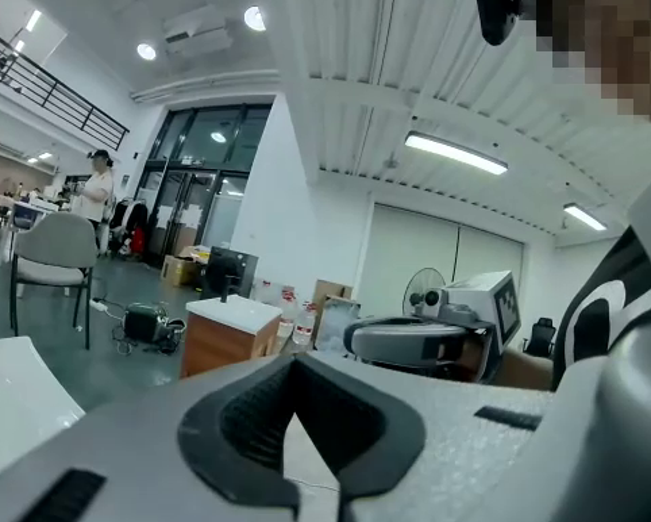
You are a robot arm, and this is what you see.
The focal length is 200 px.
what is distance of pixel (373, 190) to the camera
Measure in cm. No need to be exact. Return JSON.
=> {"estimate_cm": 365}
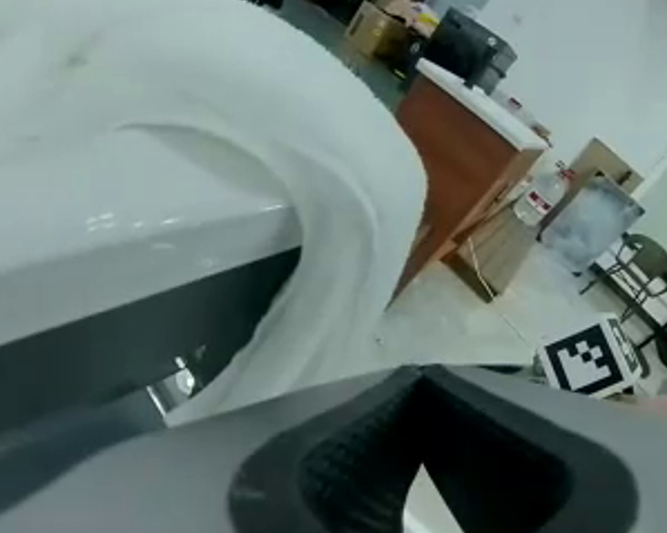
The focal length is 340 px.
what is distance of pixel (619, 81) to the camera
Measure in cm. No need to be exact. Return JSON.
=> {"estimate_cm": 203}
